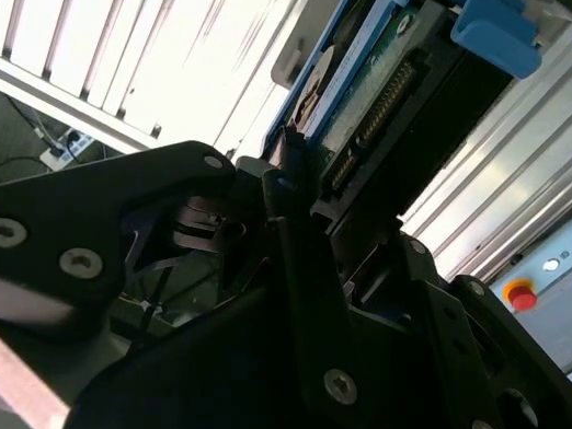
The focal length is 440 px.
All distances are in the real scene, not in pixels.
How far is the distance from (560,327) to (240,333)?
612mm

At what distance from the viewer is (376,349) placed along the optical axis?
0.272 feet

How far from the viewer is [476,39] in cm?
9.2

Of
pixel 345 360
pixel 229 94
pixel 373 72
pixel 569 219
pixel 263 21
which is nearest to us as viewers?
pixel 345 360

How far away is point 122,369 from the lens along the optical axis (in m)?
0.061

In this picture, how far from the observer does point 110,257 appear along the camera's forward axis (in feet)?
0.240

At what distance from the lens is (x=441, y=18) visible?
0.099 m

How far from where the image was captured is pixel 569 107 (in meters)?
0.427

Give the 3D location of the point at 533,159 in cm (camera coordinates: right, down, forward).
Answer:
(26.9, -6.0, 46.1)

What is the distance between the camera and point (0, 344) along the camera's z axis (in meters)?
0.064

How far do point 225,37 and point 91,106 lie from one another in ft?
0.538

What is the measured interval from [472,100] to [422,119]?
0.041 ft

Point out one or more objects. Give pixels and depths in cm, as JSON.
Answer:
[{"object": "disk", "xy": [390, 85], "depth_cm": 10.8}]

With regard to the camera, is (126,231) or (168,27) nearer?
(126,231)

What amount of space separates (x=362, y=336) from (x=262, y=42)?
0.380 meters

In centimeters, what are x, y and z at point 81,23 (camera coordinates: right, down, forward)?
(-19.6, -18.3, 41.4)

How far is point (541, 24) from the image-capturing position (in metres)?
0.382

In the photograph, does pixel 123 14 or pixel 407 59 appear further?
pixel 123 14
